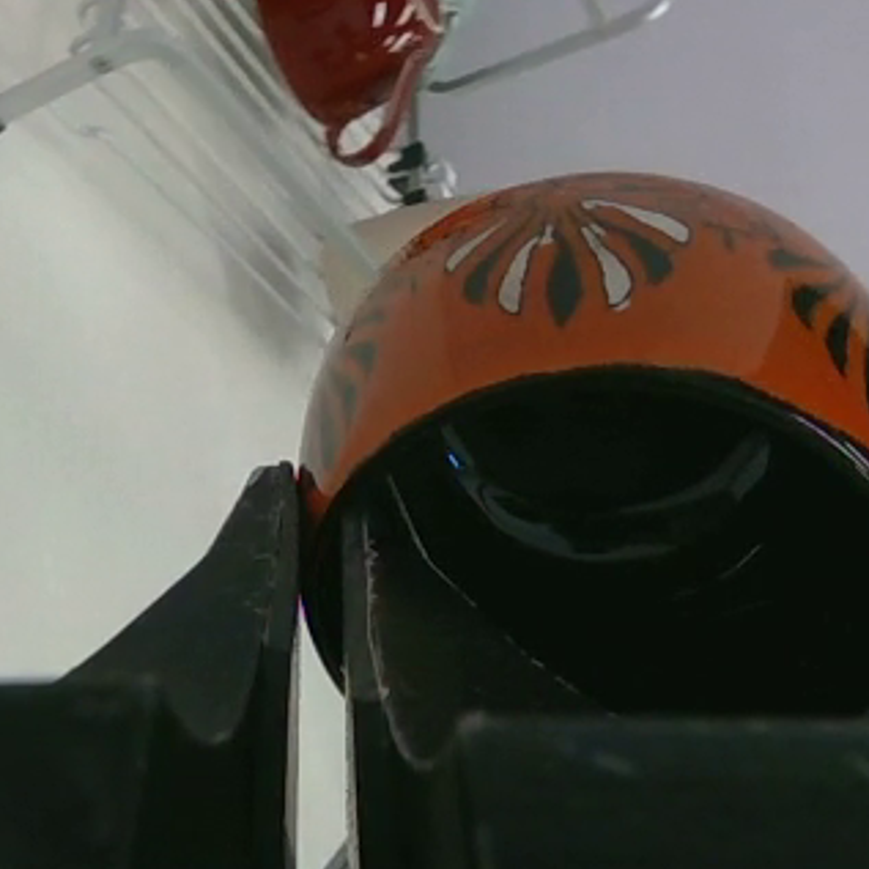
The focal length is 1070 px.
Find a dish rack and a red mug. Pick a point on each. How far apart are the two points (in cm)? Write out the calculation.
Dish rack: pixel (165, 56), depth ≈ 40.5 cm
Red mug: pixel (352, 9), depth ≈ 59.1 cm
Gap across the image ≈ 11.0 cm
Depth gap = 59.1 − 40.5 = 18.6 cm
Total distance = √(gap across the image² + depth gap²) = √(11.0² + 18.6²) = 21.6 cm
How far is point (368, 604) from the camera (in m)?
0.095
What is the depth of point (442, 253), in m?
0.131
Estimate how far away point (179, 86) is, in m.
0.577
